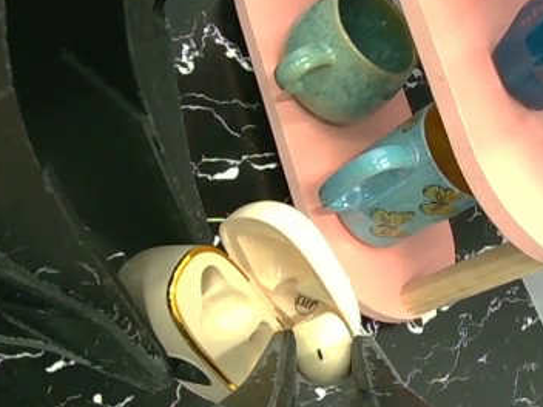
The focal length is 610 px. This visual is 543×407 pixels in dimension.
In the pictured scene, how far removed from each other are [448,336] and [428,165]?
224 mm

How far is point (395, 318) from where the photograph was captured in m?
0.513

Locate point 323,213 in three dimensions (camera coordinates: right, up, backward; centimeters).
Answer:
(4.4, -0.9, -51.1)

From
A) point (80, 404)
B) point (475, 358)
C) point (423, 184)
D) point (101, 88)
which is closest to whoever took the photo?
point (101, 88)

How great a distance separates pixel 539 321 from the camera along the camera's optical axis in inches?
26.49

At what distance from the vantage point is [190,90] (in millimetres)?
527

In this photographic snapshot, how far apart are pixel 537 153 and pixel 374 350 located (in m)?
0.347

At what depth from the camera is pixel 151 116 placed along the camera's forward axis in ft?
0.413

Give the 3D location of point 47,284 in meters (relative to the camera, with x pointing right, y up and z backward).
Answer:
(-0.038, -0.014, -0.106)

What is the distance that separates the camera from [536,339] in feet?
2.150

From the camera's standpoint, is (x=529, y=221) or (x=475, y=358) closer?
(x=529, y=221)

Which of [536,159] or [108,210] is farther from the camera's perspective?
[536,159]

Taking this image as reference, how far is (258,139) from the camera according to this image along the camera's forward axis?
54.6cm

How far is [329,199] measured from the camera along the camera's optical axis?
1.521ft

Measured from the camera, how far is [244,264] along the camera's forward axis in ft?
0.485

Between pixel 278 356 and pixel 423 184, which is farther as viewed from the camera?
pixel 423 184

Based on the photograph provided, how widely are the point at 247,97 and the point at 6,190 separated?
1.569 feet

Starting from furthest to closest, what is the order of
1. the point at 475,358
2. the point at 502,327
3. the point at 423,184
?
the point at 502,327 > the point at 475,358 > the point at 423,184

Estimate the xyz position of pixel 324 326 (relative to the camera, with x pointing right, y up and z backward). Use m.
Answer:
(0.013, -0.029, -0.142)

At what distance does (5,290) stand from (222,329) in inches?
1.80

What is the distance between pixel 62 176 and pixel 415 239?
45.4 cm

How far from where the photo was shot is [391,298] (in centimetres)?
51.6

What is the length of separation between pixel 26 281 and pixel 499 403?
58.1cm
